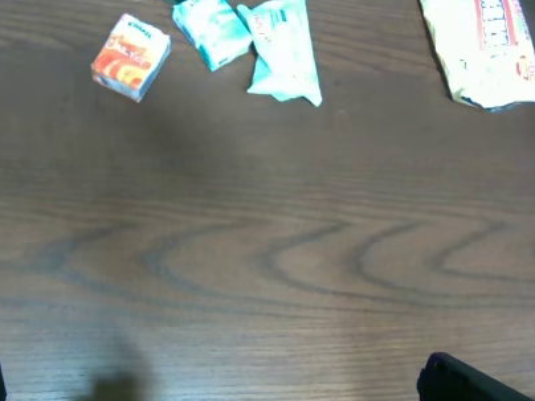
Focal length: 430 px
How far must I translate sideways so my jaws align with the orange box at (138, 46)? 67 mm to the left.
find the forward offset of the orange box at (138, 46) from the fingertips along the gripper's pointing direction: 385 mm.
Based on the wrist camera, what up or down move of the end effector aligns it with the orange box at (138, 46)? 46 mm up.
